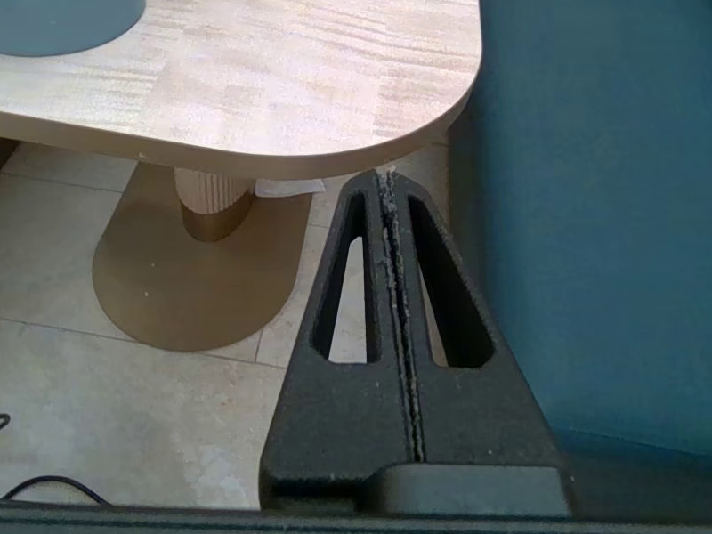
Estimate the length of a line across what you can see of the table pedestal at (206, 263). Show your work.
Actual size ≈ 38.8 cm
Opposite edges: (99, 243), (293, 281)
Size in pixels = √((293 − 99)² + (281 − 243)²) = 198 px
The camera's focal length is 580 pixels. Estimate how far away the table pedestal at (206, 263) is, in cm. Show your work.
Distance = focal length × actual size ÷ size in pixels = 580 × 38.8 ÷ 198 = 113.7 cm
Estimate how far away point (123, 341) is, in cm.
100.7
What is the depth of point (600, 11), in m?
1.076
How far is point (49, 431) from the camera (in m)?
0.902
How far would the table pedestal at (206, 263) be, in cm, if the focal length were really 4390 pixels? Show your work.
Distance = focal length × actual size ÷ size in pixels = 4390 × 38.8 ÷ 198 = 860.3 cm
